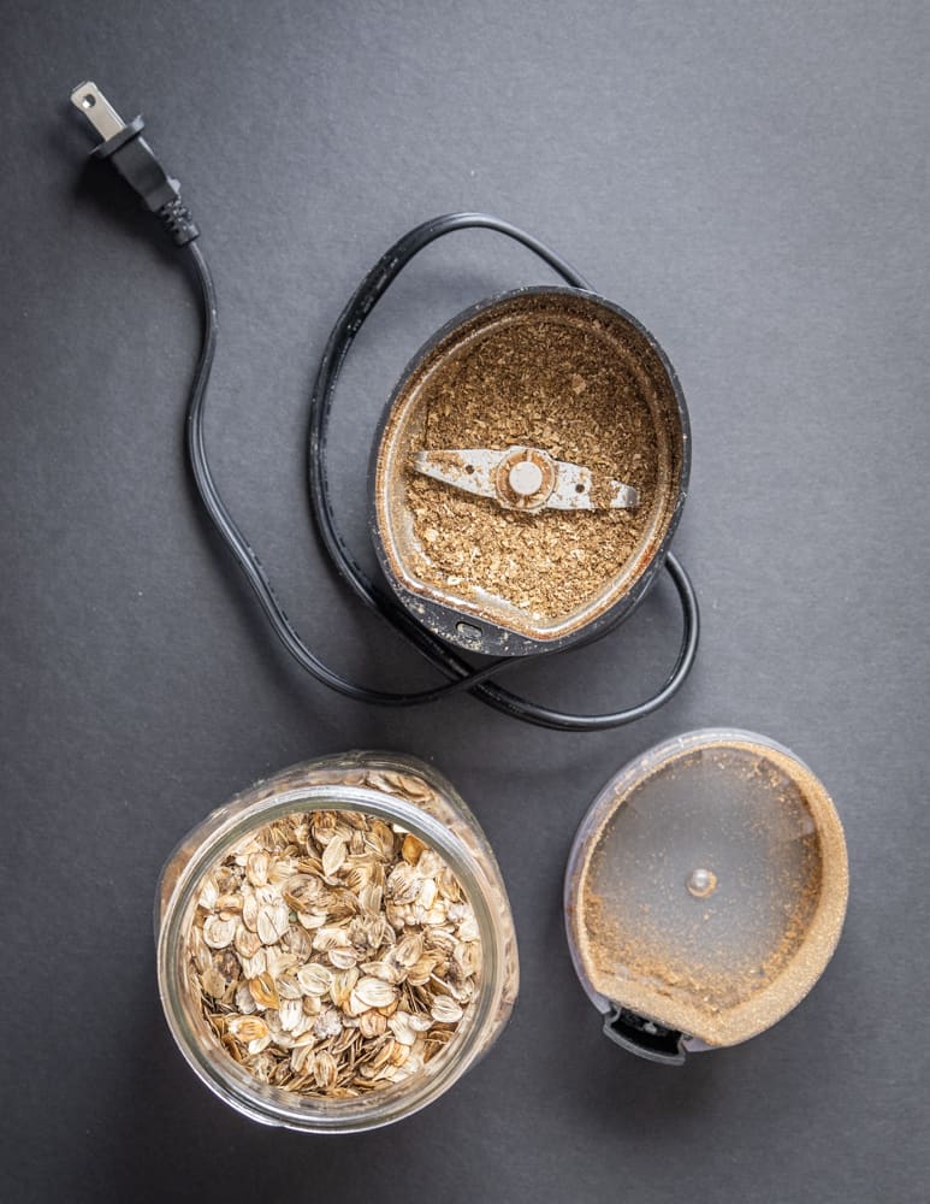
Would the clear plastic grinder lid be more than 80 cm from the camera in this shot? Answer yes or no.
Answer:
No
Range to the spot at pixel x=791, y=961? Roughly is fine.
Answer:
Somewhere near 43 cm.
Depth of the power cord at x=321, y=405 from the viewer? Roughly is fine.
Answer:
The power cord at x=321, y=405 sits about 42 cm away.
If you measured straight from the power cord at x=321, y=405 to the two-prong electrical plug at x=136, y=161 with a ruler, what would you get? Roughly is fine.
Answer:
Around 9 cm, point to point.
Need depth of the glass jar from the camera. Roughly is fine.
Answer:
Somewhere near 38 cm.
Camera distance of the two-prong electrical plug? Roughly is fine.
Answer:
The camera is 41 cm from the two-prong electrical plug.
